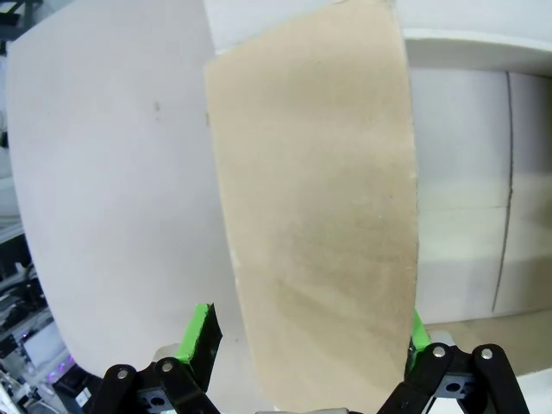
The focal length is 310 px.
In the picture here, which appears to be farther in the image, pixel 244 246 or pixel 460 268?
pixel 460 268

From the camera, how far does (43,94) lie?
0.322 metres

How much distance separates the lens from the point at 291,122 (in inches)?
5.20

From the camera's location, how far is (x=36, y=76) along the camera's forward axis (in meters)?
0.317

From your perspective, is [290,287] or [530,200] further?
[530,200]

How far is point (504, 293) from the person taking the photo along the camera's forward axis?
25.7 cm

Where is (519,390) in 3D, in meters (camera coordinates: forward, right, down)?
(0.064, 0.076, 0.055)

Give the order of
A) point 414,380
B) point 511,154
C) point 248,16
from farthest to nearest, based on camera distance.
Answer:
point 511,154, point 248,16, point 414,380

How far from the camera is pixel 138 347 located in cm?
40.0

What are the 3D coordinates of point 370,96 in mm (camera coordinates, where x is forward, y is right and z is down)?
(103, 33, -41)

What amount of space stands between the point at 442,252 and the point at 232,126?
0.222m

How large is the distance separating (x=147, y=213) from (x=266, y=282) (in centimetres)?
20.6

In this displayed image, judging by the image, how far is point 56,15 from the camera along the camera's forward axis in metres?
0.285

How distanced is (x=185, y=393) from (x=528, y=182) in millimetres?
312

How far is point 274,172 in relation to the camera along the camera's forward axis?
148mm

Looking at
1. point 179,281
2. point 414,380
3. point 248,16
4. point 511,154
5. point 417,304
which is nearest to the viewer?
point 414,380

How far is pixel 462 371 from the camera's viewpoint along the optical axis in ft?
0.273

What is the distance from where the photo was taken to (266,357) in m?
0.208

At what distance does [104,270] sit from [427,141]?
405 mm

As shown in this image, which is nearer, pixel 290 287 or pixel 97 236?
pixel 290 287

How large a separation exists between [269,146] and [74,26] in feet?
1.147

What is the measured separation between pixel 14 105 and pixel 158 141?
0.990 feet

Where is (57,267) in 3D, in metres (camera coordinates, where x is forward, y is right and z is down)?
(0.403, -0.343, 0.088)
